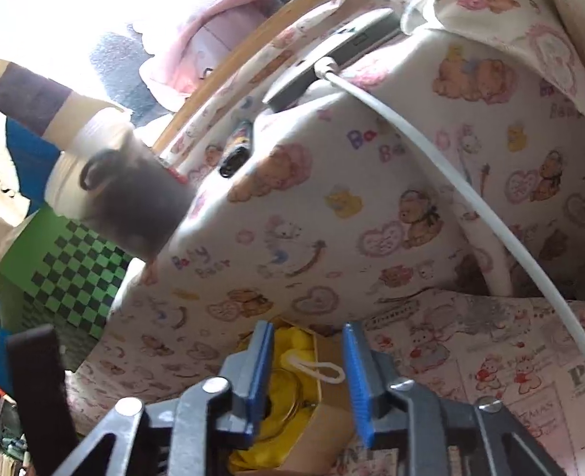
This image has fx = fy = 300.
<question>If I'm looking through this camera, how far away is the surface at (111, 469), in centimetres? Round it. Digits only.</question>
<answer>4</answer>
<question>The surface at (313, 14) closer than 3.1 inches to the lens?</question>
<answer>No</answer>
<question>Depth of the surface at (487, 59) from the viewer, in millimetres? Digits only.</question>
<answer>92</answer>
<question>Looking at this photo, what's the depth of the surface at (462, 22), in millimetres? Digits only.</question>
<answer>84</answer>
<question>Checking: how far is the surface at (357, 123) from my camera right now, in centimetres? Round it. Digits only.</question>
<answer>12</answer>
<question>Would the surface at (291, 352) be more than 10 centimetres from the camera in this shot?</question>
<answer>Yes</answer>
